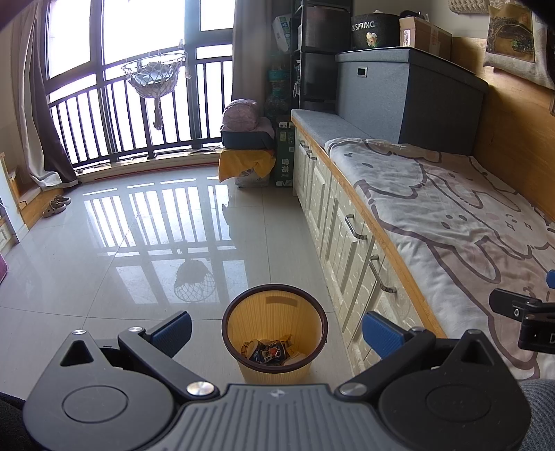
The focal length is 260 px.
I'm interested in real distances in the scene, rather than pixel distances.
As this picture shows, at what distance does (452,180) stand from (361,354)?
538mm

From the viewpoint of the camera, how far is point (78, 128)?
170.2 cm

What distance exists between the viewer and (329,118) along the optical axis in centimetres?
111.7

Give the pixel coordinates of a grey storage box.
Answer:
(399, 94)

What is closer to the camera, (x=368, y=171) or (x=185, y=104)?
(x=368, y=171)

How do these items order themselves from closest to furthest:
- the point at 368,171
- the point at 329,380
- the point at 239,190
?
the point at 368,171 < the point at 329,380 < the point at 239,190

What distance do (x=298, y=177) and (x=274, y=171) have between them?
0.908ft

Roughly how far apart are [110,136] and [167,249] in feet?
5.185

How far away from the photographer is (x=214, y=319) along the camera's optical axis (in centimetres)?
90.8

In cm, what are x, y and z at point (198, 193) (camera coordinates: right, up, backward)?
(-53.7, 40.7, -167.4)

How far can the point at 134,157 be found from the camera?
6.638ft

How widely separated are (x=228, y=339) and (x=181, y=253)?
0.753 m

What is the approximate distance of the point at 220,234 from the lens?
131.5 centimetres

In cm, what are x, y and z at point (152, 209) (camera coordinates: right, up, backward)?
(-80.1, 28.2, -151.5)

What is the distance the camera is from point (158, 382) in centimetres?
5.9

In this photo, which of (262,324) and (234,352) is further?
(262,324)

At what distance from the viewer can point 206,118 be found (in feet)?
6.293

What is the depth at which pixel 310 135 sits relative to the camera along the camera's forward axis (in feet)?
3.061
